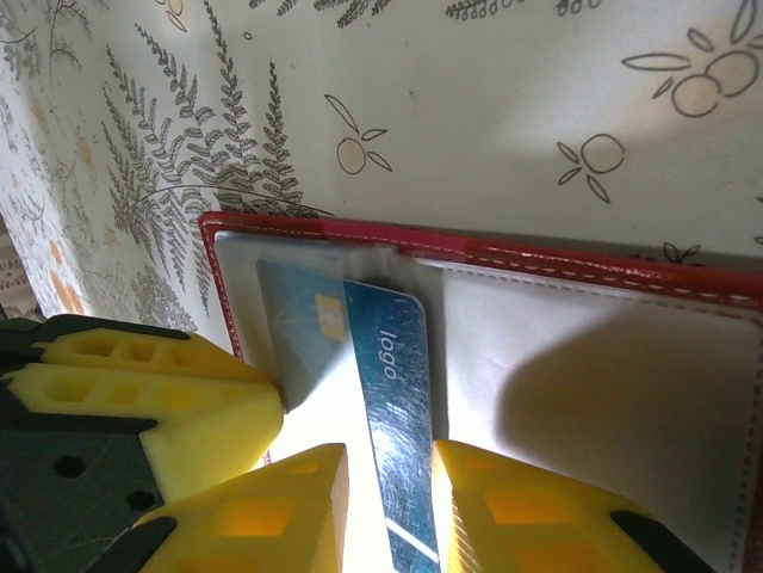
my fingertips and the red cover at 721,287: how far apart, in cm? 6.5 centimeters
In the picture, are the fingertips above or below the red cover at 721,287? below
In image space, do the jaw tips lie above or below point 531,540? above
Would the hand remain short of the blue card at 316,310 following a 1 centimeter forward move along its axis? yes
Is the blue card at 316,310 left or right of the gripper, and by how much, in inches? left by 0.7 inches
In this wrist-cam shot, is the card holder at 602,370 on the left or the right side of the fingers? right
